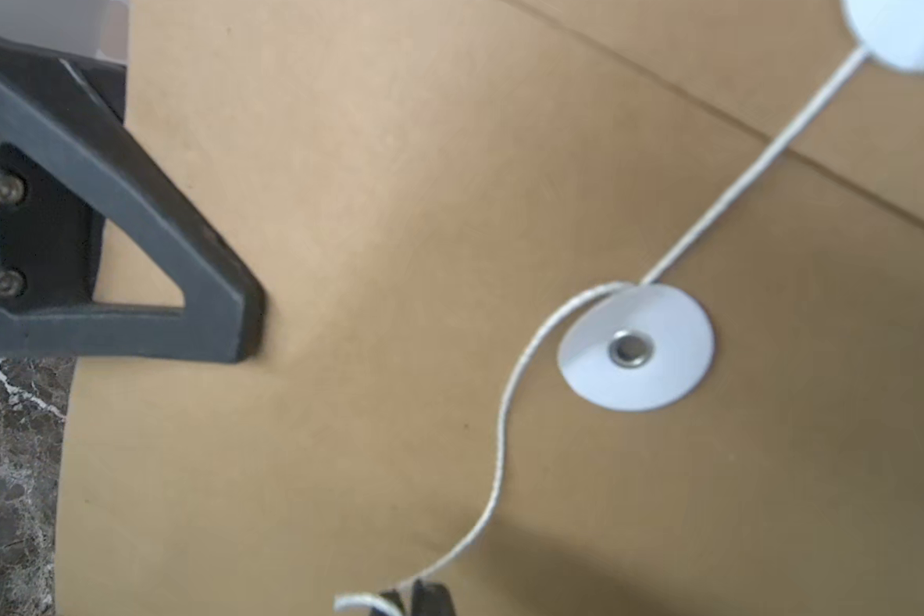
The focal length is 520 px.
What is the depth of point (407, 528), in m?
0.12
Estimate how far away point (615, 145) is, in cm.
7.9
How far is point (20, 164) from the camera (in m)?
0.11
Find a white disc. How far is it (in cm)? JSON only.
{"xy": [640, 347], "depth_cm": 9.1}
